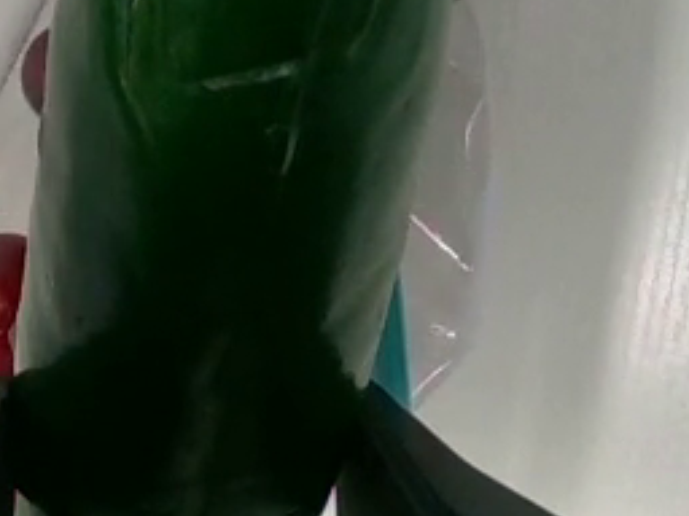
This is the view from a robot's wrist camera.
As far as I can tell, the point at x=472, y=60 is 233 mm from the camera.
The point at x=138, y=90 and the point at x=601, y=143 sit about 155 mm from each other.
The camera is separated from the point at x=4, y=227 by 262 mm.
